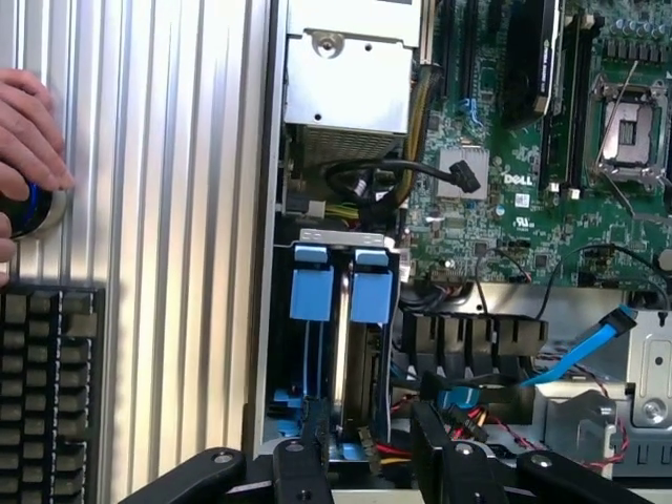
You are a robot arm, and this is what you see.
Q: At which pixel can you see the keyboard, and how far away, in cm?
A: (47, 390), 32 centimetres
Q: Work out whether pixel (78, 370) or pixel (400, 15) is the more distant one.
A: It's pixel (78, 370).
